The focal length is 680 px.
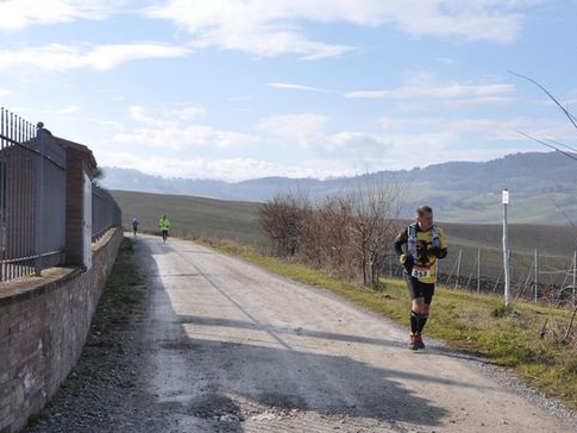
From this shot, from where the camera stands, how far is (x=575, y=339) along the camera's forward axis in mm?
9301

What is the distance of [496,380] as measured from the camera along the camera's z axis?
8.06 metres

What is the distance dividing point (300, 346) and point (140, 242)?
31595 mm

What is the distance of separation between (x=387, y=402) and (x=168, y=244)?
32.7 meters

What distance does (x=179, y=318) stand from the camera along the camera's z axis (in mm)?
11738

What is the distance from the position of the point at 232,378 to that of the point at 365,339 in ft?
10.5

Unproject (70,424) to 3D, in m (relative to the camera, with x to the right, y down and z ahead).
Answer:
(-1.88, 1.79, 5.94)

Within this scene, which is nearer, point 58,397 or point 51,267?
point 58,397

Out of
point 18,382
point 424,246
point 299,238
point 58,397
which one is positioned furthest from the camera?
point 299,238

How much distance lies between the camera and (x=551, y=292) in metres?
13.0

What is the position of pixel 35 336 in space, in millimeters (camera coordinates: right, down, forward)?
(-2141, 1011, 5815)

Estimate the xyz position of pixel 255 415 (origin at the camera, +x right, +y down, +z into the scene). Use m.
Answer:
(-0.31, 1.85, 6.34)

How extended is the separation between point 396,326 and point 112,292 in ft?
21.4

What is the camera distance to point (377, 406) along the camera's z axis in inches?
265

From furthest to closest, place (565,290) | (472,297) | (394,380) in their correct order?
(472,297)
(565,290)
(394,380)

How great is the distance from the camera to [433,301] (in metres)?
15.3

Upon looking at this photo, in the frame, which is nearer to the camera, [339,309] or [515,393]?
[515,393]

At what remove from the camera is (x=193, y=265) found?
23.3 m

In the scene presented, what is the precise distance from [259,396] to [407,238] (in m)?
3.52

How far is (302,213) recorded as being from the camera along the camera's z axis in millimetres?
32836

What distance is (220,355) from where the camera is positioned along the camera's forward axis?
28.9 ft

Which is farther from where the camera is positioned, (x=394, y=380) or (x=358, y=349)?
(x=358, y=349)

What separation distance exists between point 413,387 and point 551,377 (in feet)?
6.15
